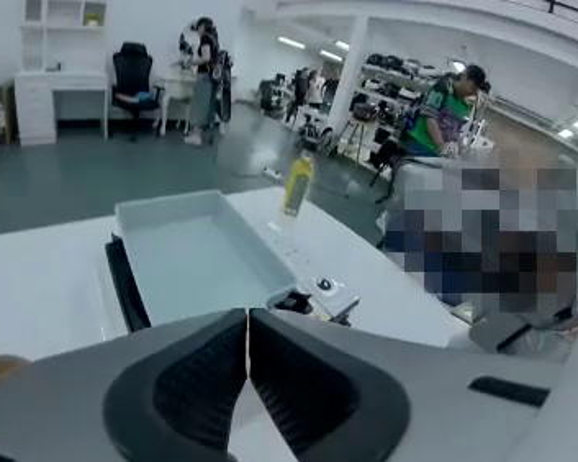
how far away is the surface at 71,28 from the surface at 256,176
roughly 2.74 m
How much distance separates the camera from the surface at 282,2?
roughly 3.84 m
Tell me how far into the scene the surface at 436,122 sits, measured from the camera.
roughly 1.80 m
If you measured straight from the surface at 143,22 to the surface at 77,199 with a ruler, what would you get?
roughly 2.42 m
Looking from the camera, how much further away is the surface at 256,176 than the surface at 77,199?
roughly 1.23 m
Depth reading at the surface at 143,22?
roughly 2.01 m
